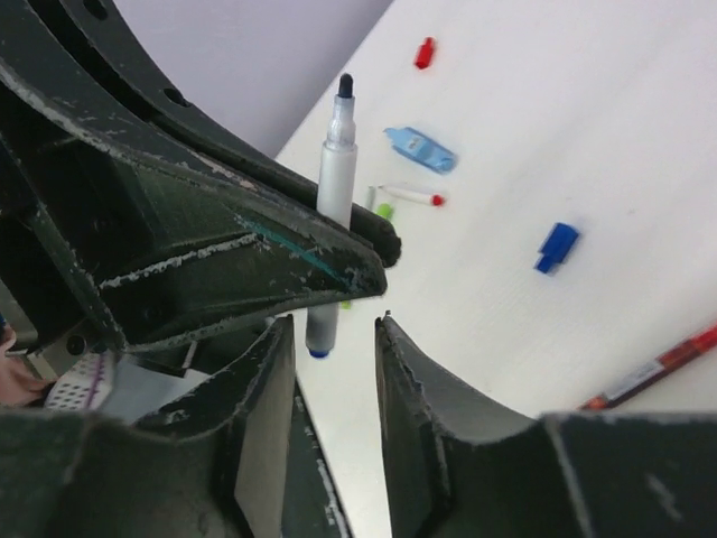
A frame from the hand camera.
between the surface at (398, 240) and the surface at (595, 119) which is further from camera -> surface at (595, 119)
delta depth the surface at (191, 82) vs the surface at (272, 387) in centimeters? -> 54.6
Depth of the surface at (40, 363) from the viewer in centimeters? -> 12.7
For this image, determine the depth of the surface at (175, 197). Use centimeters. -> 12.7
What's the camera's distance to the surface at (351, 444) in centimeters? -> 37.6
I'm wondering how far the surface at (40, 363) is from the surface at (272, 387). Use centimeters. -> 7.8
